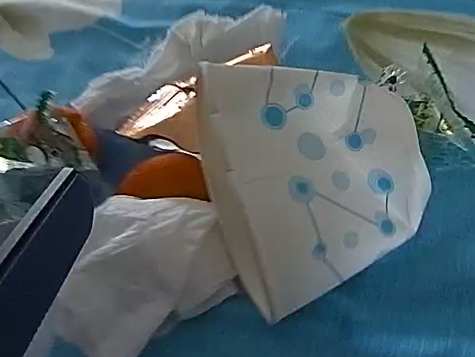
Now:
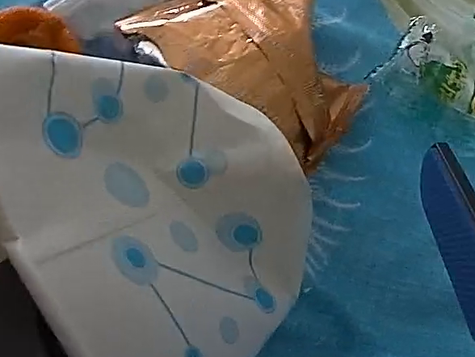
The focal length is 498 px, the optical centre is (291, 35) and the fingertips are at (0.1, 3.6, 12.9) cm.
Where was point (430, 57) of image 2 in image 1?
[400, 96]
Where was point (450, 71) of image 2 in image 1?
[418, 105]
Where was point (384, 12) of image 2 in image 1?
[360, 69]
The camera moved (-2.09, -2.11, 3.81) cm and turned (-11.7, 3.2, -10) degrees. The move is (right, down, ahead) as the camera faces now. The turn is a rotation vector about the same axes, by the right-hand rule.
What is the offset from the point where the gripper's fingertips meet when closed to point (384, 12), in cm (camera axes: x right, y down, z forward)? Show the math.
In image 1: (360, 69)
Lens distortion: small
With the camera's turn undone = (360, 69) rotated by (11.7, -3.2, 10) degrees = (334, -23)
Parallax in x = 334 - 384 = -50 px
Pixels from centre = 334 - 291 = 43 px
Depth = (focal length × move right - pixels from centre × move ahead) / parallax = (498 × (-2.09) - 43 × 3.81) / (-50) = (-1040.82 - 163.83) / (-50) = -1204.65 / (-50) = 24.1 cm
Right of the camera = (x - centre x) × depth / focal length = (384 - 291) × 24.1 / 498 = 4.5 cm
Down from the camera = (y - centre y) × depth / focal length = (12 - 35) × 24.1 / 498 = -1.1 cm
From the fingertips = (right, down, depth) - fingertips = (4.5, -1.1, 24.1) - (0.1, 3.6, 12.9) = (4.4, -4.7, 11.2) cm
Between the fingers? no
